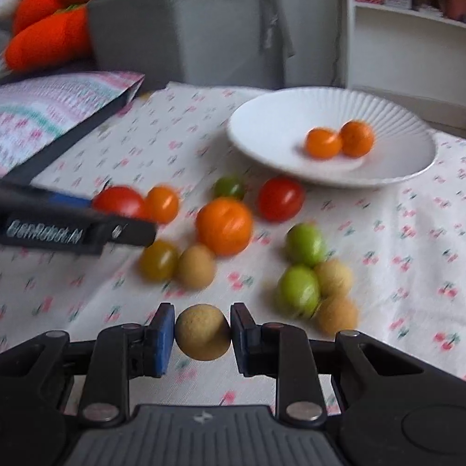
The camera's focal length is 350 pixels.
Q1. Give me the depth of the small round tan-yellow fruit at pixel [203, 329].
a) 11 in b) 5 in
A1. b)

Q2. Tell me if the small round tan-yellow fruit at pixel [203, 329] would slide into a 0.41 in opening without touching the sides.
a) No b) Yes
A2. a)

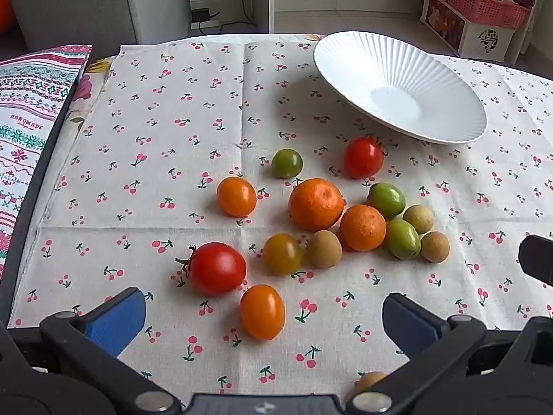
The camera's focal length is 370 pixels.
Q3. Give me the depth of the white plate at pixel [387, 78].
a) 34 in b) 16 in
A3. b)

Q4. Tell me if the smooth orange tomato at pixel [235, 193] would slide into a 2 in opening without touching the sides.
a) No b) Yes
A4. b)

